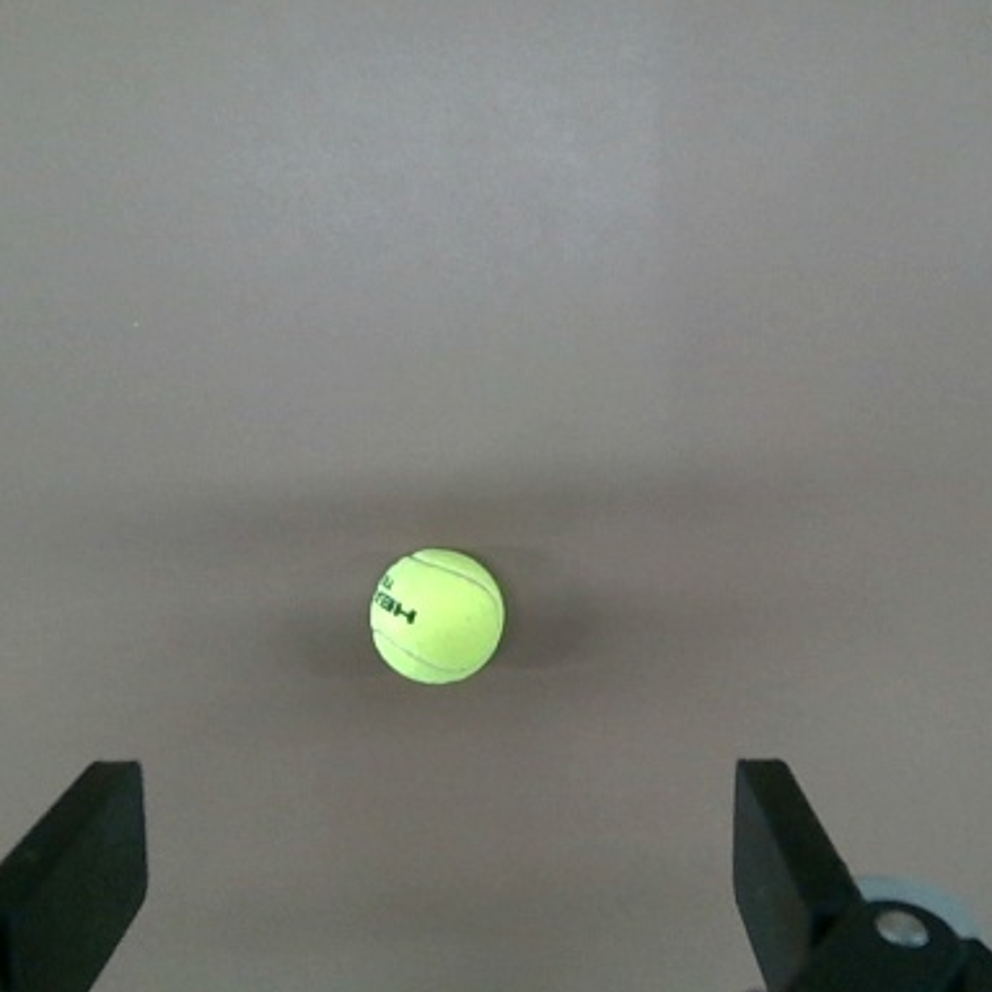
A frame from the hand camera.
The estimated width of the tennis ball near (436,607) is six centimetres.
The depth of the tennis ball near (436,607) is forty-seven centimetres.
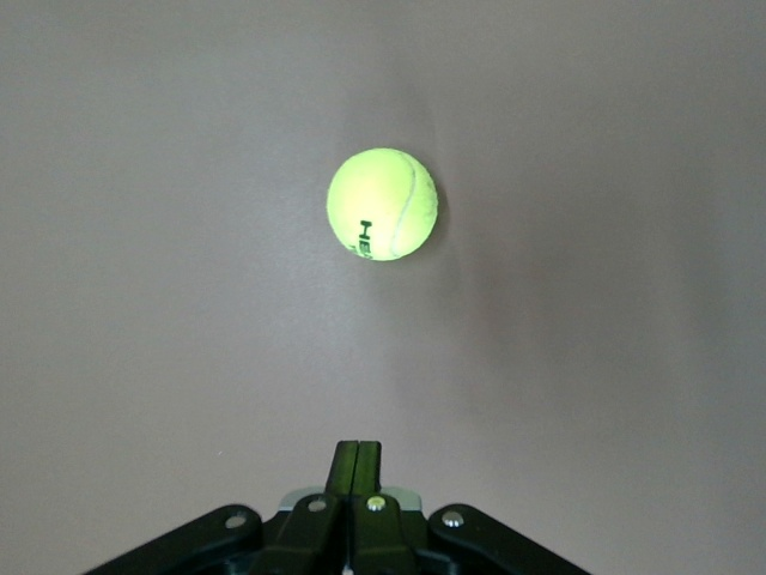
The depth of the tennis ball near (381,194) is twenty-five centimetres.
